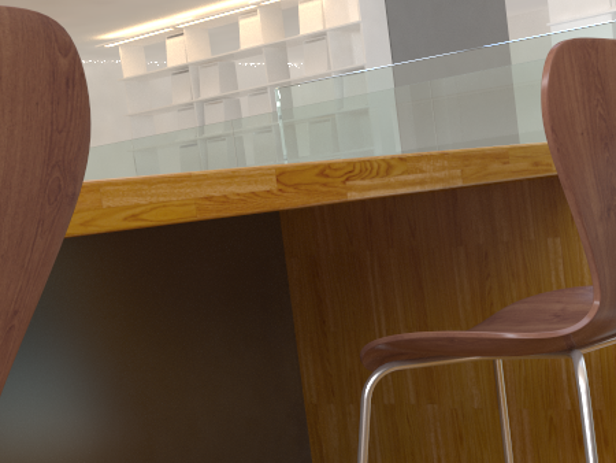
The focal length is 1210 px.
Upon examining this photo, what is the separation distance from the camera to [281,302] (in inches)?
94.1

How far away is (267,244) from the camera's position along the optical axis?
7.79ft

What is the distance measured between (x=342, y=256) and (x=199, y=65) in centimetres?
895

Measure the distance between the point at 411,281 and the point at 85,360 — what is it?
606mm

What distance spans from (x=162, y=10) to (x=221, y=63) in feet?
2.41

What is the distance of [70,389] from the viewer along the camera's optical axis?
1985mm

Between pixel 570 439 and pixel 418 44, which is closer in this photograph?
pixel 570 439

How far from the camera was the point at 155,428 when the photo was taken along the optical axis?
6.94ft

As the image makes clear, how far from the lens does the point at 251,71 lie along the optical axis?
14847 millimetres

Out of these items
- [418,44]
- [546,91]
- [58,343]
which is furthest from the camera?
[418,44]

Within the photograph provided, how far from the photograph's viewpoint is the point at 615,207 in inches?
51.7

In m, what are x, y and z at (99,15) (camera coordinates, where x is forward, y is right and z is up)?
(10.35, -1.73, 1.78)

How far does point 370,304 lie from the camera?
2.29 metres

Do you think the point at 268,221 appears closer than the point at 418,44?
Yes

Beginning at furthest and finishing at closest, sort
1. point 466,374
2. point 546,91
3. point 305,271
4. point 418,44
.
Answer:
point 418,44
point 305,271
point 466,374
point 546,91

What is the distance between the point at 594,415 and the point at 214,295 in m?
0.73

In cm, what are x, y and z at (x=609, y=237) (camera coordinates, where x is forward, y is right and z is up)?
(131, 33, -1)

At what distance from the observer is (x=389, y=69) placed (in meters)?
2.32

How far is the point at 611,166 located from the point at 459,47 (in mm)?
9613

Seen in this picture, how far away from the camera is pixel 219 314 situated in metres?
2.26

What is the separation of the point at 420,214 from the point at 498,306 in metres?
0.22

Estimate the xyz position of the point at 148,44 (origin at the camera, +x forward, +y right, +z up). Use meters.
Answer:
(11.73, -1.50, 1.76)

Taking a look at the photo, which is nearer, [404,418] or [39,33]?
[39,33]
